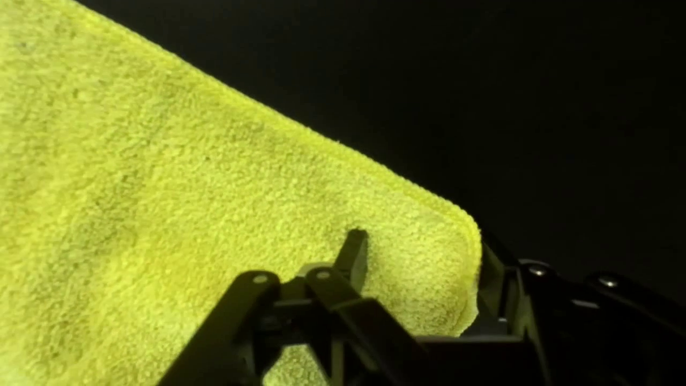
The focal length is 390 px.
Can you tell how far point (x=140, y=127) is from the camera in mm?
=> It's 137 mm away.
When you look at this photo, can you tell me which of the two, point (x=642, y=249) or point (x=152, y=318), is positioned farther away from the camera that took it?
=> Point (x=642, y=249), by depth.
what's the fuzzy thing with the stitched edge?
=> a yellow towel or cloth
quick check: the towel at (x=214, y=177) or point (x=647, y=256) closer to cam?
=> The towel at (x=214, y=177) is nearer.
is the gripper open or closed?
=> open, its two sides are apart
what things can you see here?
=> a yellow cloth, a dark surface, black gripper parts
